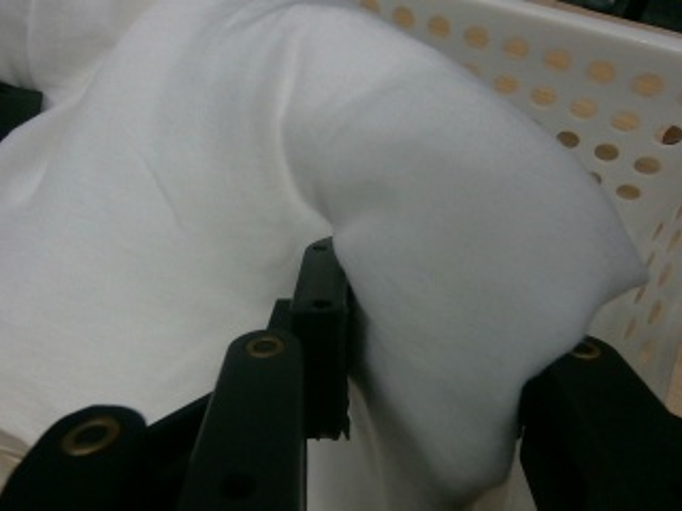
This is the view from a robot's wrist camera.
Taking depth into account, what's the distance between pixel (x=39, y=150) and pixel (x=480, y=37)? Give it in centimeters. 15.3 cm
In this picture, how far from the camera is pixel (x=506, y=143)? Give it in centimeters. 6.9 cm
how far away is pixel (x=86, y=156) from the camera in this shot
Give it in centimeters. 13.3 cm
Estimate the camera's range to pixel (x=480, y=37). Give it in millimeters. 169 mm
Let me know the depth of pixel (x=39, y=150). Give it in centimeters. 13.9 cm
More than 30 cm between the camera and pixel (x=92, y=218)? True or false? false
